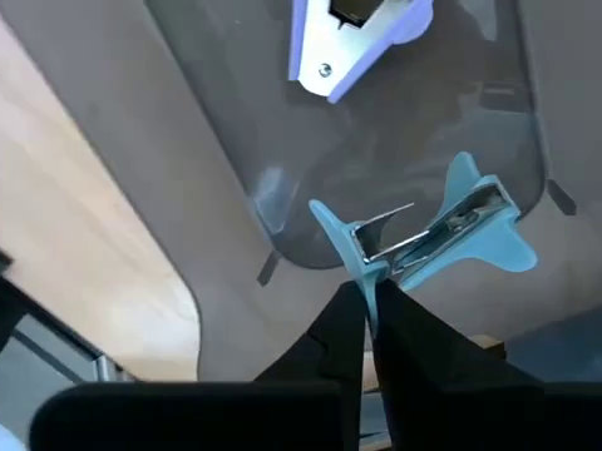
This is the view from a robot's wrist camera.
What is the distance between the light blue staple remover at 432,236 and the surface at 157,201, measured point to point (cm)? 14.1cm.
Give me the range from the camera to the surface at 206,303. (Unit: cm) 23.2cm.
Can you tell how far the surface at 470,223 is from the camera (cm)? 10.5cm.
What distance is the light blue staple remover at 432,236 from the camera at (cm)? 11.0cm.
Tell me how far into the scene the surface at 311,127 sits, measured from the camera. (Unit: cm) 16.4cm.
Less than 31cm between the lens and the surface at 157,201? Yes.
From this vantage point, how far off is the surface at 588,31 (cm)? 12.5cm.
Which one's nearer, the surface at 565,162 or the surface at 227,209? The surface at 565,162.
